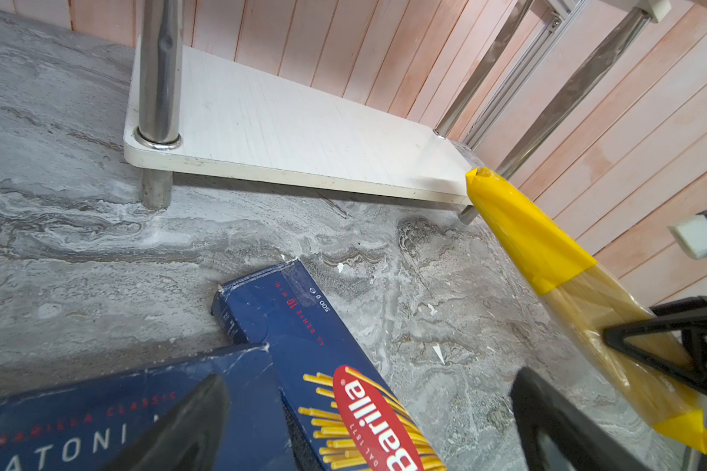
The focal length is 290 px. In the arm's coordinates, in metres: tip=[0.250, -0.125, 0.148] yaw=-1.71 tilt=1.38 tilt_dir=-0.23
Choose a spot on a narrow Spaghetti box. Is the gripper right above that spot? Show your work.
Narrow Spaghetti box: pixel (352, 427)
Spot straight below the gripper: (298, 457)
Offset right in the image ≈ 0.039 m
Offset up in the image ≈ 0.025 m
Image right, in the arm's axes = (cos(yaw), sin(yaw)) = (cos(-1.71), sin(-1.71)) = (-0.139, -0.990)
Image up, in the arm's axes = (-sin(yaw), cos(yaw)) = (0.990, -0.139)
Move = offset right × image right + offset up × image up = 0.039 × (-0.139, -0.990) + 0.025 × (0.990, -0.139) = (0.019, -0.042) m
Target = tip + move = (0.250, -0.125) + (0.019, -0.042) = (0.269, -0.167) m
Length of the move = √(0.019² + (-0.042)²) = 0.046 m
Lined up (within 0.02 m)? 0.046 ≥ 0.02, so no
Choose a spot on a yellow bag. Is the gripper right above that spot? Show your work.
Yellow bag: pixel (587, 301)
Spot straight below the gripper: (298, 457)
Offset right in the image ≈ 0.262 m
Offset up in the image ≈ 0.137 m
Image right, in the arm's axes = (cos(yaw), sin(yaw)) = (cos(-1.71), sin(-1.71)) = (-0.139, -0.990)
Image up, in the arm's axes = (-sin(yaw), cos(yaw)) = (0.990, -0.139)
Move = offset right × image right + offset up × image up = 0.262 × (-0.139, -0.990) + 0.137 × (0.990, -0.139) = (0.099, -0.278) m
Target = tip + move = (0.250, -0.125) + (0.099, -0.278) = (0.349, -0.403) m
Length of the move = √(0.099² + (-0.278)²) = 0.295 m
Lined up (within 0.02 m)? 0.295 ≥ 0.02, so no
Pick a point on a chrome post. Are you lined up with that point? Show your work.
Chrome post: pixel (161, 40)
Spot straight below the gripper: (298, 457)
Offset right in the image ≈ -0.141 m
Offset up in the image ≈ 0.163 m
Image right, in the arm's axes = (cos(yaw), sin(yaw)) = (cos(-1.71), sin(-1.71)) = (-0.139, -0.990)
Image up, in the arm's axes = (-sin(yaw), cos(yaw)) = (0.990, -0.139)
Move = offset right × image right + offset up × image up = -0.141 × (-0.139, -0.990) + 0.163 × (0.990, -0.139) = (0.181, 0.117) m
Target = tip + move = (0.250, -0.125) + (0.181, 0.117) = (0.431, -0.008) m
Length of the move = √(0.181² + 0.117²) = 0.216 m
Lined up (within 0.02 m)? 0.216 ≥ 0.02, so no
